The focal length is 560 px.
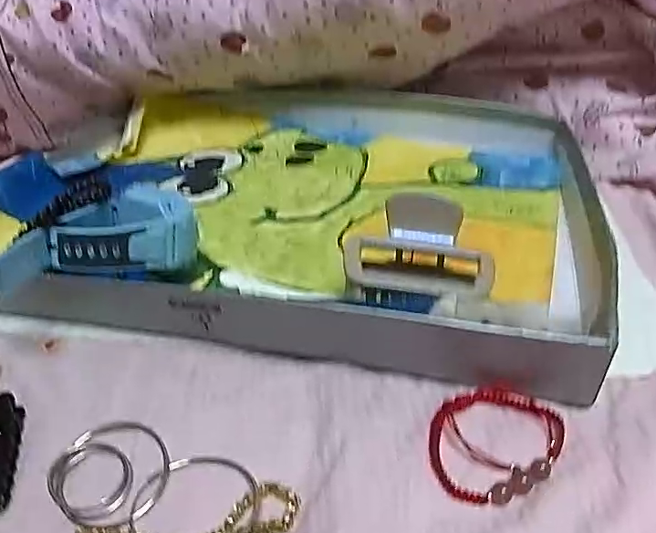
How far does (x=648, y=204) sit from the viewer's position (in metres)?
0.34

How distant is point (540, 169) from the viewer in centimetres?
36.6

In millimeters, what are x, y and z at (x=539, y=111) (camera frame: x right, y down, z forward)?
(165, -127, 407)

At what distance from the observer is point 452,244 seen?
23.9cm

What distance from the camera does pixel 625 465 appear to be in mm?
171

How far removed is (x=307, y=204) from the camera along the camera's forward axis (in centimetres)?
33.8

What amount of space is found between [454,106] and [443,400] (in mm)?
262

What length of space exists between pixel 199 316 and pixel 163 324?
0.02 metres

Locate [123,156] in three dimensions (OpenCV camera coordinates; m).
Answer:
(-0.157, -0.094, 0.423)

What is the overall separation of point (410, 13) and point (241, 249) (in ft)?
0.65

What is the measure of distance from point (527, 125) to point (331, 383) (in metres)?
0.27

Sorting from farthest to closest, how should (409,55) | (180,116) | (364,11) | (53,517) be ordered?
(180,116) → (409,55) → (364,11) → (53,517)

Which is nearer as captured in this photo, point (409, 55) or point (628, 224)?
point (628, 224)

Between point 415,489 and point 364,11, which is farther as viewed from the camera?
point 364,11

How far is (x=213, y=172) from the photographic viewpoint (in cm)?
38.8

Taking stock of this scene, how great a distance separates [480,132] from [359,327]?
0.24 meters

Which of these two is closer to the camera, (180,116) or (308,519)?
(308,519)

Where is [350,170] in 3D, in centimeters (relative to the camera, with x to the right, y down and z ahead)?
(1.6, -6.5, 37.4)

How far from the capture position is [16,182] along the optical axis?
1.115 ft

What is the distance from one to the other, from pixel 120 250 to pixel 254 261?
0.07 m

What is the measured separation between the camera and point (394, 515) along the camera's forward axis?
161 millimetres

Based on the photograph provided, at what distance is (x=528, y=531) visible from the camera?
0.500ft

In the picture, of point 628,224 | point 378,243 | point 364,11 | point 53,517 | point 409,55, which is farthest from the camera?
point 409,55
